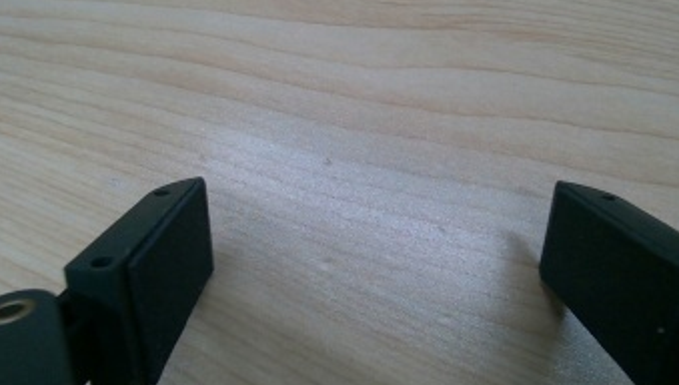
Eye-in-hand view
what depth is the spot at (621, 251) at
7.0 cm or so.
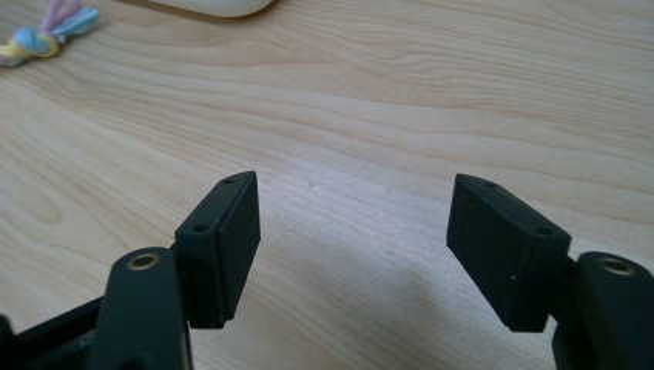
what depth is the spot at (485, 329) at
11.3 cm or so.
